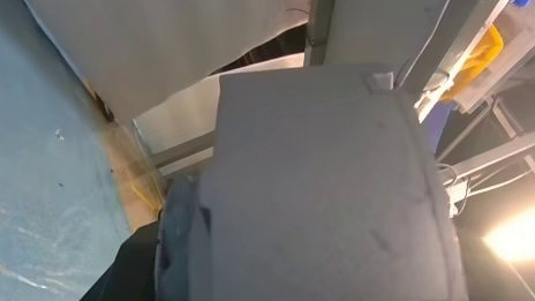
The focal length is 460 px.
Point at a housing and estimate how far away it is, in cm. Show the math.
Position in the image: (332, 276)
Edge pixels: (154, 272), (461, 260)
Size in pixels = sqrt((461 - 154)**2 + (272 - 260)**2) = 307 px
True size ~ 4.5 cm
Depth = focal length * true size / size in pixels = 460 * 4.5 / 307 = 6.7 cm
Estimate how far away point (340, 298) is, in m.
0.060
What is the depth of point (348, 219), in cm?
6.4
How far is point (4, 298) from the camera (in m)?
0.262
